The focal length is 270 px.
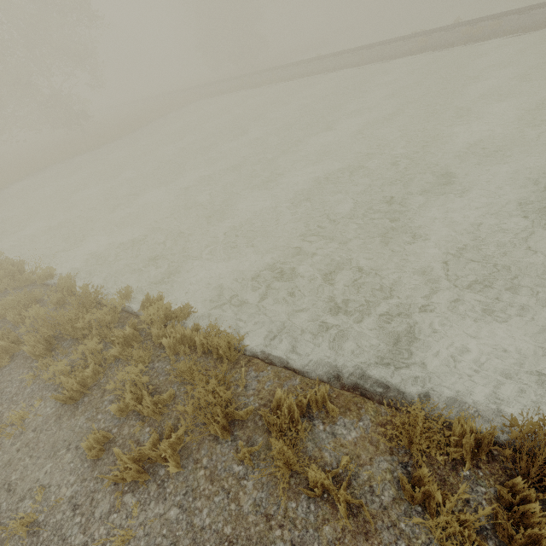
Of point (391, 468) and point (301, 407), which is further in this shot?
point (301, 407)

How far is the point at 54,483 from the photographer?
131 inches

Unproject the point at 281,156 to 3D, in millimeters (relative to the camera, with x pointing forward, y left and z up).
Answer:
(11812, -351, 5039)

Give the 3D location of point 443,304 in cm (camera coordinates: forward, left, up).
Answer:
(454, -283, -53)

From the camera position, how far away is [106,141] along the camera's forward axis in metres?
23.6

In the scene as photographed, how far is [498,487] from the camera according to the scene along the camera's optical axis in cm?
231

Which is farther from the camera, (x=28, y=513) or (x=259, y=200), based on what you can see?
(x=259, y=200)

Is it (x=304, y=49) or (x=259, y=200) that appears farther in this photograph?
(x=304, y=49)

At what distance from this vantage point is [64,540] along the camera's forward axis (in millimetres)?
2869

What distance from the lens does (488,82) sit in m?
13.4

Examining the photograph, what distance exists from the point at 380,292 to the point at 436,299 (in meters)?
0.89

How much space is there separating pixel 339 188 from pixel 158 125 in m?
22.4

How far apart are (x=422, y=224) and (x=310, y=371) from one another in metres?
4.45

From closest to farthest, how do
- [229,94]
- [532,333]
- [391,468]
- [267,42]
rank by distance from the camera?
[391,468], [532,333], [229,94], [267,42]

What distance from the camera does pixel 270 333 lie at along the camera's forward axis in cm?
481

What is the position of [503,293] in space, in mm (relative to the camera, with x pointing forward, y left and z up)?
(4430, -3744, -339)

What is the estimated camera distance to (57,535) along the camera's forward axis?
9.57 feet

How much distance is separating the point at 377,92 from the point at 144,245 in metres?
16.9

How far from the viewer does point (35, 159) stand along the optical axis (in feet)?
71.3

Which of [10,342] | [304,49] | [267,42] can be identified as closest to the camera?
[10,342]

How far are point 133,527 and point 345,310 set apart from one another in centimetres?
395
